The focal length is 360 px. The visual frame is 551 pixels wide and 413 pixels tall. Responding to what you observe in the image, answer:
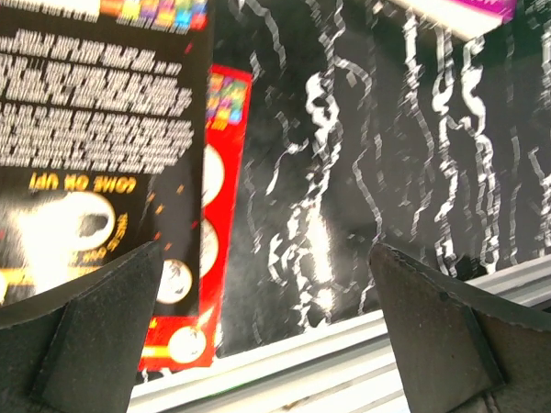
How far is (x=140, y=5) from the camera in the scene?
0.189 m

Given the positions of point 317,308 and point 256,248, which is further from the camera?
point 317,308

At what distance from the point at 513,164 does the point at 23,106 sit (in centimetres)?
42.2

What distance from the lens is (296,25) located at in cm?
26.4

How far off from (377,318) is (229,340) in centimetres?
13.5

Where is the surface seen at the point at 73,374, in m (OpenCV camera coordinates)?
(-0.045, 0.038, 0.079)

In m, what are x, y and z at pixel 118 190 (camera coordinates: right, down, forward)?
(-0.084, -0.009, 0.191)

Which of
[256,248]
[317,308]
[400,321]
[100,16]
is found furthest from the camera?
[317,308]

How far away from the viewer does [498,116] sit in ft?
1.170

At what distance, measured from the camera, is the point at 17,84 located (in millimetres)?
172

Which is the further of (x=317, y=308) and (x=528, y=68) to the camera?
(x=528, y=68)

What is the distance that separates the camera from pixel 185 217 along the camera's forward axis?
20.1 cm

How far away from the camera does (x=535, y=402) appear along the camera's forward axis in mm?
64

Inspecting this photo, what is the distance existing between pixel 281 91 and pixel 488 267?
28.2 cm

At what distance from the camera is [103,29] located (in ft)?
0.602

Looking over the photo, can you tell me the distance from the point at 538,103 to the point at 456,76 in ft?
0.405

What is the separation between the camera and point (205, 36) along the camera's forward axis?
0.655 ft

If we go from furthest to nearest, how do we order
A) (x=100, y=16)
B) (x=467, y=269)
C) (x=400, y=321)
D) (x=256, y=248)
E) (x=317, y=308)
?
(x=467, y=269) → (x=317, y=308) → (x=256, y=248) → (x=100, y=16) → (x=400, y=321)

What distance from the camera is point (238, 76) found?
229 millimetres

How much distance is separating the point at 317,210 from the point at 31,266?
0.623 ft

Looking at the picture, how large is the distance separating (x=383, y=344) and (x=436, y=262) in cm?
9.2

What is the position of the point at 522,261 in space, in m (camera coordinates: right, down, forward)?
(0.270, 0.060, 0.390)

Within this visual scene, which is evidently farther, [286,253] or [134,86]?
[286,253]
